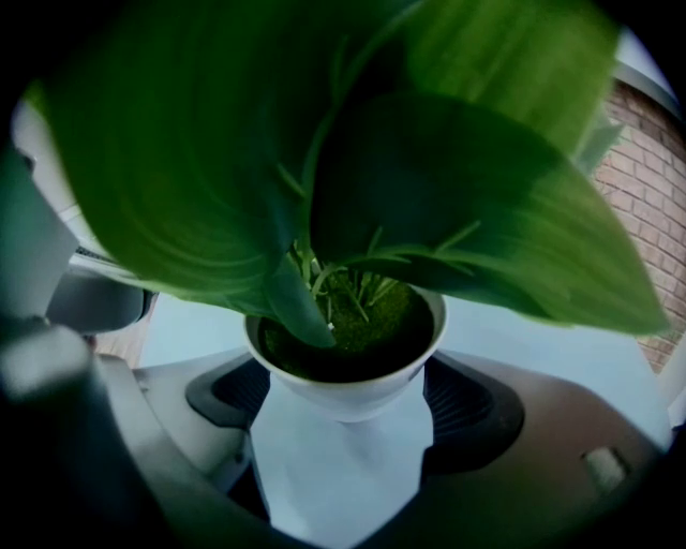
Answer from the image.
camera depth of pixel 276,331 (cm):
9.9
